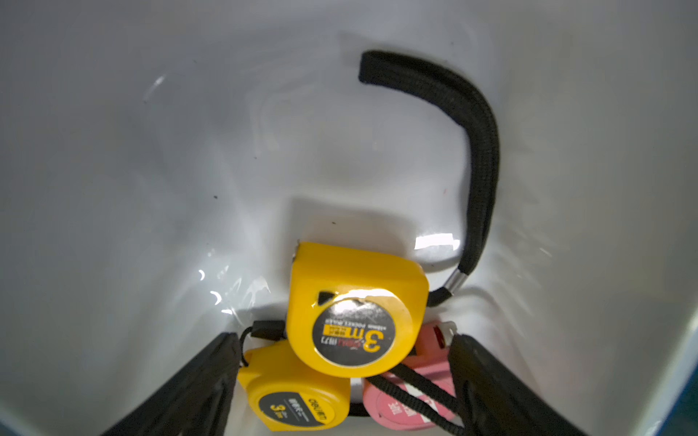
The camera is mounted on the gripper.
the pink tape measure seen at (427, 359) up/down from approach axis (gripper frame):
down 2.9 centimeters
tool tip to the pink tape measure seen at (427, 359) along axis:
1.6 centimeters
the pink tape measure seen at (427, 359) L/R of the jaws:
right
